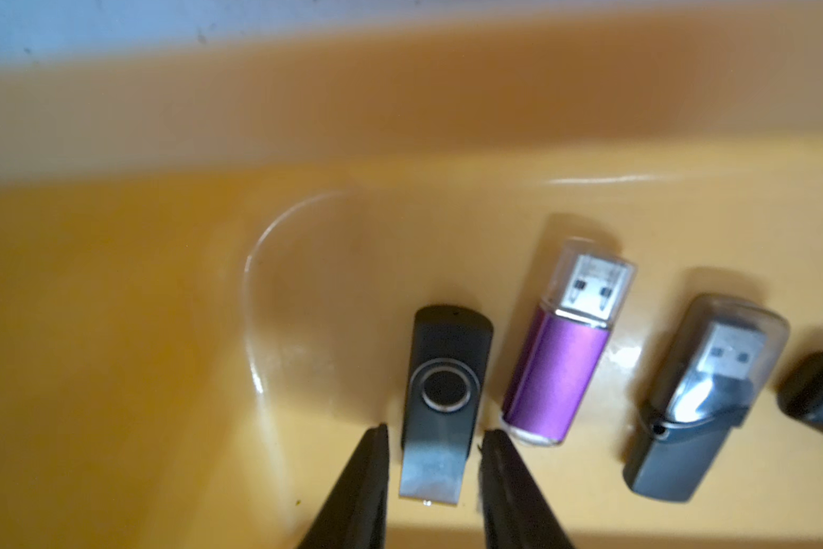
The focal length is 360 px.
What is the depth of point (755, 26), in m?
0.070
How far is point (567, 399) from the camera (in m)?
0.086
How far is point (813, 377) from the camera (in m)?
0.084
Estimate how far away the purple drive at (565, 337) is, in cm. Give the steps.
Physical size ≈ 4.9 cm
Opposite edges: (522, 440), (603, 250)
Apparent size = sqrt((603 - 522)^2 + (440 - 250)^2) = 207 px
Distance from the camera = focal length * physical size / apparent size = 360 * 4.9 / 207 = 8.5 cm
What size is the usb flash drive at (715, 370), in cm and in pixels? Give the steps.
Physical size ≈ 5.4 cm
Opposite edges: (654, 498), (748, 301)
Apparent size = sqrt((748 - 654)^2 + (498 - 301)^2) = 218 px
